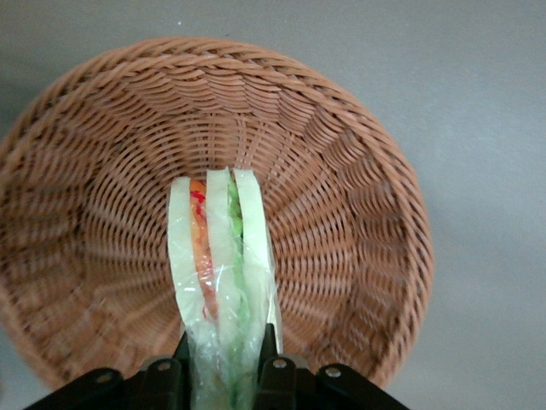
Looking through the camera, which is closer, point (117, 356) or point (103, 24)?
point (103, 24)

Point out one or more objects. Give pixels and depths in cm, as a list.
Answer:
- basket (358,172): 21.5 cm
- sandwich (220,274): 14.5 cm

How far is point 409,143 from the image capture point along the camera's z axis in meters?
0.241

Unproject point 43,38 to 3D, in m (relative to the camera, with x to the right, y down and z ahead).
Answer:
(-0.160, -0.118, 0.227)

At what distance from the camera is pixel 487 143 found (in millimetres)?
240

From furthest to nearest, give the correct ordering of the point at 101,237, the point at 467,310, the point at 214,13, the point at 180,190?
the point at 467,310
the point at 101,237
the point at 214,13
the point at 180,190

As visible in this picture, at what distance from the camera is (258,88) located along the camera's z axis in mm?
197

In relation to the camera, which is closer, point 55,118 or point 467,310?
point 55,118

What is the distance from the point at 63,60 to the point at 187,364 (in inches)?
8.88

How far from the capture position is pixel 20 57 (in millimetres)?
231

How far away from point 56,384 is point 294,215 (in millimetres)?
210

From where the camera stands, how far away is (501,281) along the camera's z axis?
268mm

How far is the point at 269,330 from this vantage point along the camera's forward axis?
14.4 centimetres

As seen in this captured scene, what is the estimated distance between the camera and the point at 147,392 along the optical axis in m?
0.094

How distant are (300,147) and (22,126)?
0.563 ft

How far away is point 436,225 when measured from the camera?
0.842 feet

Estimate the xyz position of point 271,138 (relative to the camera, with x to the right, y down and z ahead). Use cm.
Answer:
(-0.2, -4.9, 23.0)

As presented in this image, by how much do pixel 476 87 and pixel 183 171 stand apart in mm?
215
